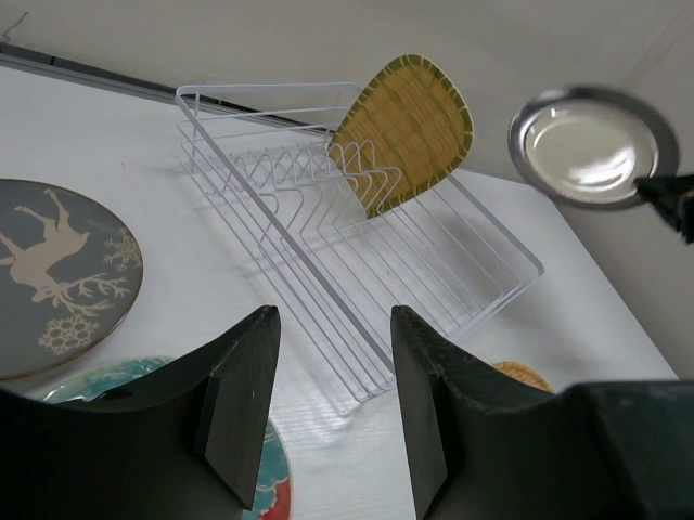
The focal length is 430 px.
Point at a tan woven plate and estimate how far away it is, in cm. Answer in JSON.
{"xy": [408, 124], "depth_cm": 57.3}
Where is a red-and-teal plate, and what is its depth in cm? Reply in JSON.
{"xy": [273, 488], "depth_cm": 34.4}
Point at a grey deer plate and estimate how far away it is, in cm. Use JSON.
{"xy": [71, 259], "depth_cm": 39.3}
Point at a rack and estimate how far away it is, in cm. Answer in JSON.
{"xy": [437, 255], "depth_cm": 66.6}
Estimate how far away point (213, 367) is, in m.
0.090
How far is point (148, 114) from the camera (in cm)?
58.3
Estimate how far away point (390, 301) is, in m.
0.559
